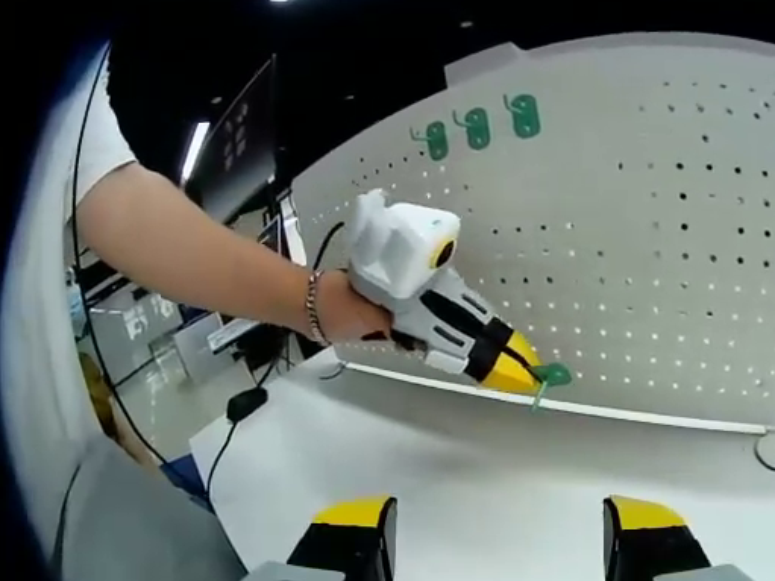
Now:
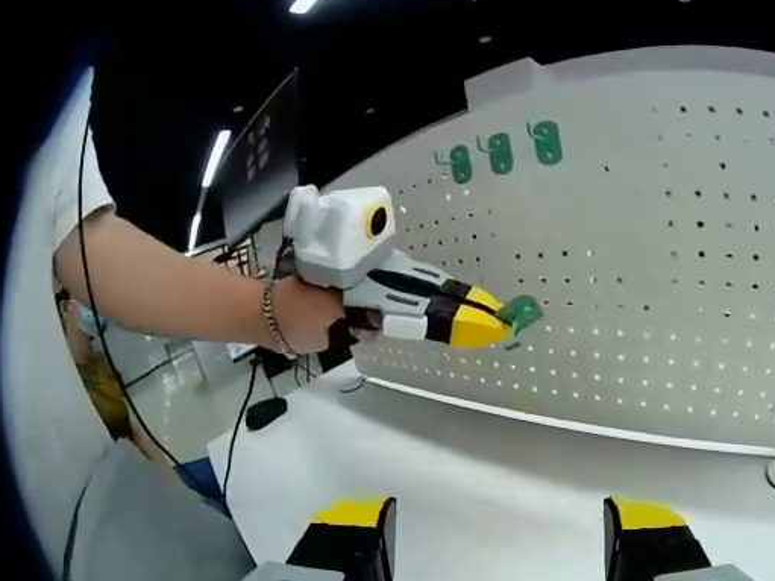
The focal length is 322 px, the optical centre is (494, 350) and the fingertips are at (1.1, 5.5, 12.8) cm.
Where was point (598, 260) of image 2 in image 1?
[578, 232]
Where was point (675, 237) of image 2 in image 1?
[658, 209]
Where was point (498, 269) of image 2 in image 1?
[475, 245]
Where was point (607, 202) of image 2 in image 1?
[587, 175]
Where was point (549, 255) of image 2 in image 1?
[527, 229]
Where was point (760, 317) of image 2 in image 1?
[746, 291]
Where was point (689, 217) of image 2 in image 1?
[671, 189]
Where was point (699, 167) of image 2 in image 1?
[682, 140]
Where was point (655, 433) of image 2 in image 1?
[642, 410]
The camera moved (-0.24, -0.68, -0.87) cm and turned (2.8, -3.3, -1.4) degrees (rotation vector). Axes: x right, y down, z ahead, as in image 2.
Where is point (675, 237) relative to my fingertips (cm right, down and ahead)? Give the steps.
Match in image 1: (658, 209)
Lens distortion: too large to triangulate
Depth ~ 23.2 cm
Right of the camera ~ 15.5 cm
Down from the camera ~ -9.7 cm
From the fingertips = (right, down, depth) - fingertips = (15.5, -9.7, 23.2) - (1.1, 5.5, 12.8) = (14.4, -15.2, 10.4) cm
Would closing now pinch that exact spot? no
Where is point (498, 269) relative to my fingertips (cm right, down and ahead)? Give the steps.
Match in image 1: (475, 245)
Lens distortion: small
With the camera's turn undone = (475, 245) rotated by (-2.8, 3.3, 1.4) degrees = (496, 262)
Disparity in y = 262 - 269 = -7 px, too small to triangulate
Depth ~ 34.2 cm
Right of the camera ~ 0.4 cm
Down from the camera ~ -8.9 cm
From the fingertips = (right, down, depth) - fingertips = (0.4, -8.9, 34.2) - (1.1, 5.5, 12.8) = (-0.7, -14.4, 21.4) cm
Would closing now pinch that exact spot? no
